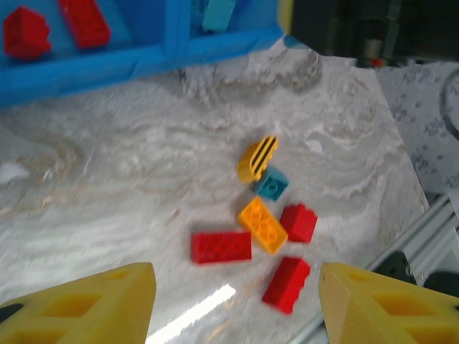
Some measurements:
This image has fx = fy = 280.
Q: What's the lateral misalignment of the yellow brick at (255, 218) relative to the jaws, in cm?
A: Right by 2.3 centimetres
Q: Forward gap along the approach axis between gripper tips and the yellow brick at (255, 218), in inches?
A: Approx. 8.1 inches
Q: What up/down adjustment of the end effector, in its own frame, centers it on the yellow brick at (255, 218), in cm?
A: Down by 11.8 centimetres
